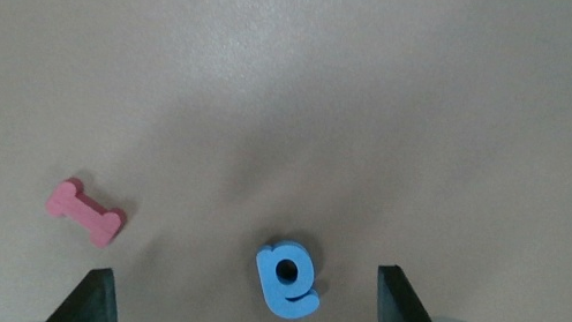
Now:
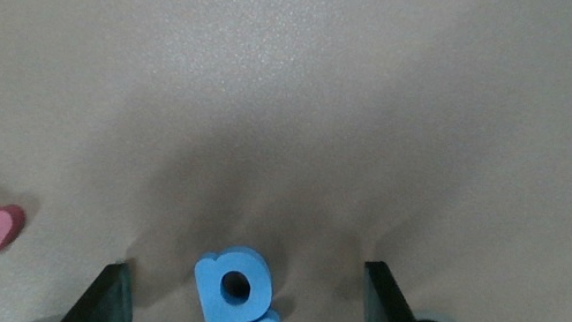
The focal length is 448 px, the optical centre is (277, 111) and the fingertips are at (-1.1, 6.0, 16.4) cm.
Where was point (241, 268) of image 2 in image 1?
[291, 256]
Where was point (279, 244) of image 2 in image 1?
[318, 238]
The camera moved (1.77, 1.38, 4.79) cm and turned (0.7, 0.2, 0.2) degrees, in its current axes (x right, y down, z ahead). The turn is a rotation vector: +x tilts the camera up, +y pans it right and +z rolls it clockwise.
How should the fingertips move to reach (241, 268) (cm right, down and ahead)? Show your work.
In image 1: (291, 256)
Lens distortion: small
Corrected for the turn = (291, 256) rotated by (-0.7, -0.2, -0.2) degrees = (290, 262)
Parallax in x = 290 - 241 = 49 px
Pixels from centre = 290 - 277 = 13 px
Depth = (focal length * move right - pixels from centre * move ahead) / parallax = (448 * 1.77 - 13 * 4.79) / 49 = (792.96 - 62.27) / 49 = 730.69 / 49 = 14.9 cm
Right of the camera = (x - centre x) * depth / focal length = (241 - 277) * 14.9 / 448 = -1.2 cm
Down from the camera = (y - centre y) * depth / focal length = (268 - 111) * 14.9 / 448 = 5.2 cm
Offset = (right, down, depth) - fingertips = (-1.2, 5.2, 14.9) - (-1.1, 6.0, 16.4) = (-0.1, -0.8, -1.5) cm
Between the fingers? yes
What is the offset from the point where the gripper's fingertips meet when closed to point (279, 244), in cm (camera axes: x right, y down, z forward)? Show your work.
In image 1: (318, 238)
Lens distortion: small
Corrected for the turn = (318, 238) rotated by (-0.7, -0.2, -0.2) degrees = (317, 244)
Parallax in x = 317 - 279 = 38 px
Pixels from centre = 317 - 277 = 40 px
Depth = (focal length * move right - pixels from centre * move ahead) / parallax = (448 * 1.77 - 40 * 4.79) / 38 = (792.96 - 191.6) / 38 = 601.36 / 38 = 15.8 cm
Right of the camera = (x - centre x) * depth / focal length = (279 - 277) * 15.8 / 448 = 0.1 cm
Down from the camera = (y - centre y) * depth / focal length = (244 - 111) * 15.8 / 448 = 4.7 cm
Offset = (right, down, depth) - fingertips = (0.1, 4.7, 15.8) - (-1.1, 6.0, 16.4) = (1.2, -1.3, -0.6) cm
Between the fingers? maybe
